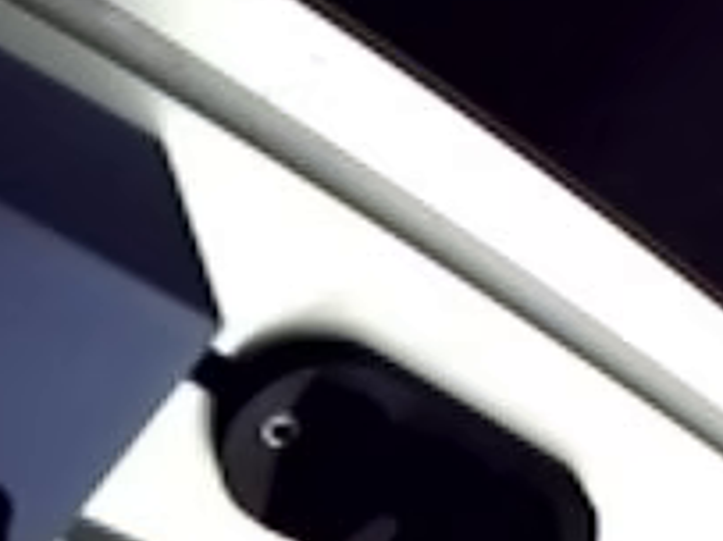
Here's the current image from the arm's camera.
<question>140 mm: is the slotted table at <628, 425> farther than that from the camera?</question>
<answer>Yes</answer>
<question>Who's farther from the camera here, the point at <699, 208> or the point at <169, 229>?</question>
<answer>point at <699, 208></answer>
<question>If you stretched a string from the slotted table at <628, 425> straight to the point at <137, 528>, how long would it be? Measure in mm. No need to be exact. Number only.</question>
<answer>118</answer>
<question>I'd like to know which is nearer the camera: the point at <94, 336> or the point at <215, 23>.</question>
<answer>point at <94, 336></answer>
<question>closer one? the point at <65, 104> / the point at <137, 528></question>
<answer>point at <65, 104></answer>
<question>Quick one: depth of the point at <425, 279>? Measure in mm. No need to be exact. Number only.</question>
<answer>288</answer>
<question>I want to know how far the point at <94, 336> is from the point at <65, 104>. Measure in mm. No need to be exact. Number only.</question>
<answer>58</answer>
